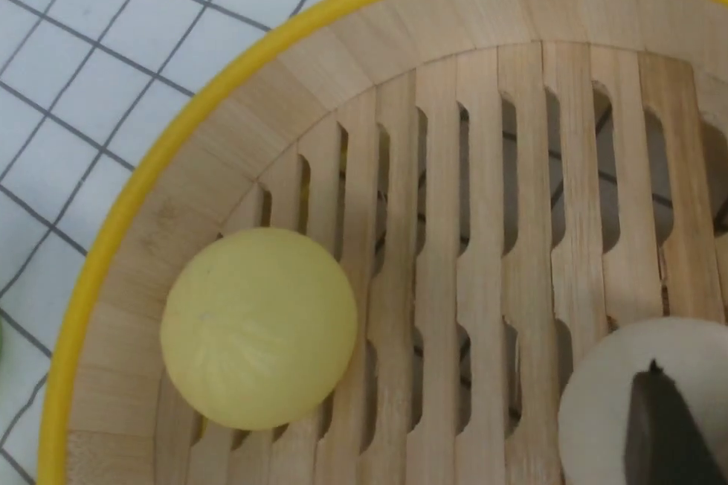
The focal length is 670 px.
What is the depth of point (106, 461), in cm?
18.8
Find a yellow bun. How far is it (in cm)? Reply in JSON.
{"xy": [259, 320], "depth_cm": 17.4}
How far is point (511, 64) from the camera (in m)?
0.214
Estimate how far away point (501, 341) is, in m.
0.188
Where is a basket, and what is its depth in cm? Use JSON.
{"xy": [424, 65], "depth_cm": 22.4}
